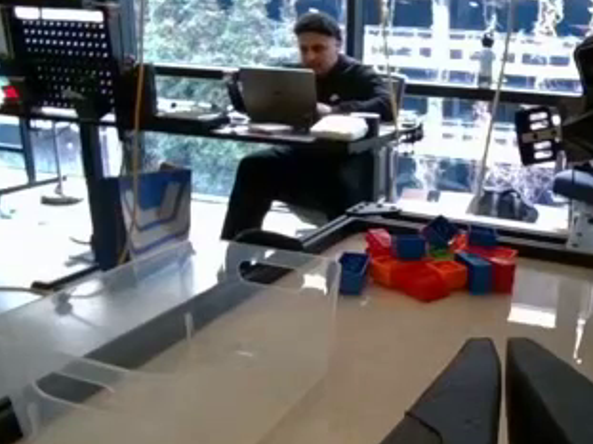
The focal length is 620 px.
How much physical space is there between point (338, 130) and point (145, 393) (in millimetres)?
1811

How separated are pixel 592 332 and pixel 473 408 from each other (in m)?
0.52

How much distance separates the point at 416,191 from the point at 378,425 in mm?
3013

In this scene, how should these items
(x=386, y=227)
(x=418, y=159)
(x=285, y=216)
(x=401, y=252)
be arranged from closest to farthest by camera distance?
(x=401, y=252) → (x=386, y=227) → (x=285, y=216) → (x=418, y=159)

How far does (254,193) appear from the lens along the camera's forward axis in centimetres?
263.1

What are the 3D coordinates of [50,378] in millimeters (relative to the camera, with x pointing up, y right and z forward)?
(-102, -156, 432)

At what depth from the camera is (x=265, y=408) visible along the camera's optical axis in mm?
411

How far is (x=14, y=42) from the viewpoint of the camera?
9.007 ft

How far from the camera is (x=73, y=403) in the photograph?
40.1 centimetres

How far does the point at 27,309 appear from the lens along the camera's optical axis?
0.40 meters

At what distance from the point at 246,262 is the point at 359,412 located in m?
0.17

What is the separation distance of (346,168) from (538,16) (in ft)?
4.54

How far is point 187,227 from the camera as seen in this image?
3.30 metres

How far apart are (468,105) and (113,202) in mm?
1756

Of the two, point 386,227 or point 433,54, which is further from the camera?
point 433,54

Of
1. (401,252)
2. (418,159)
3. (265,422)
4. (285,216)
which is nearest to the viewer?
(265,422)

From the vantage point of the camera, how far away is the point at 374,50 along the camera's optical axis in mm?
3320

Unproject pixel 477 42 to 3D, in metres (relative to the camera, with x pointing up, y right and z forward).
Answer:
(0.909, 0.911, 3.062)

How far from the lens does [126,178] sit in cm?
297.1

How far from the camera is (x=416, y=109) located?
3254 millimetres

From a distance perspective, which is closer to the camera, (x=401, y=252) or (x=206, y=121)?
(x=401, y=252)

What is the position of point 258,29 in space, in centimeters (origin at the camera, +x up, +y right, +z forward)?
(104.9, -18.8, 356.0)

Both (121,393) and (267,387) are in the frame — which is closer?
(121,393)
